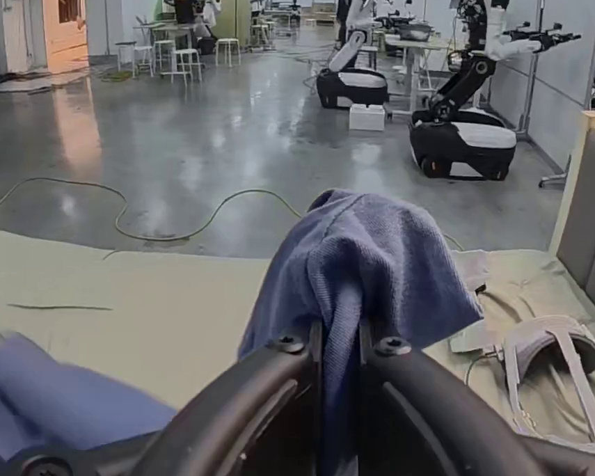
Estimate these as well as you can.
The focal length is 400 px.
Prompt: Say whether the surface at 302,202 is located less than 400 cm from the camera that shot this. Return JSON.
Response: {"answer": true}

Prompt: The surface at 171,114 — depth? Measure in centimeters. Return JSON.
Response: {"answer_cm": 365.4}

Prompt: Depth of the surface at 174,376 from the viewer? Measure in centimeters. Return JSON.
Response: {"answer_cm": 68.1}

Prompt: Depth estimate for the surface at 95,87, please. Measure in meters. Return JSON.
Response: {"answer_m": 4.752}

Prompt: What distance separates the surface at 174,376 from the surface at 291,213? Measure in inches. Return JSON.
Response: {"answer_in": 57.8}

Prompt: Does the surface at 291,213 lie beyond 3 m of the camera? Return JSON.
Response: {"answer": false}

